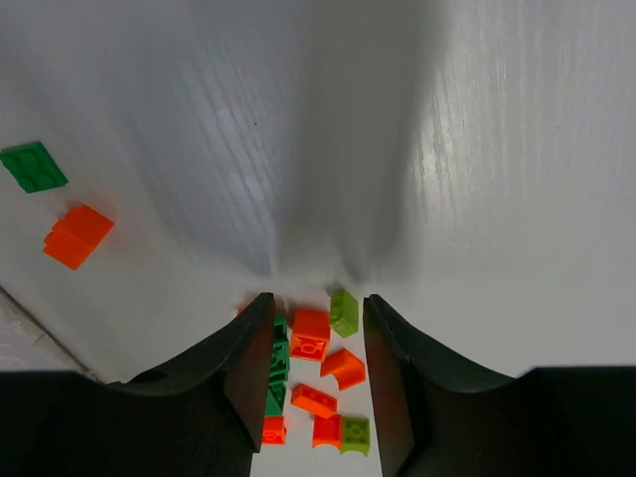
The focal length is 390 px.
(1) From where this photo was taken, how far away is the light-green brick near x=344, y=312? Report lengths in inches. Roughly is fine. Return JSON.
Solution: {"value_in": 6}
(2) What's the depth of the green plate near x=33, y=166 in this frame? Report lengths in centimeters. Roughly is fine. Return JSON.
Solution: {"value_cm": 13}
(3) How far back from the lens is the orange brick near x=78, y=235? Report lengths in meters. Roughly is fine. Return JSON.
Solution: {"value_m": 0.14}
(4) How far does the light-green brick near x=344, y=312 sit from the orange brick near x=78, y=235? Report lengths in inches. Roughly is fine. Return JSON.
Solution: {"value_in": 4}
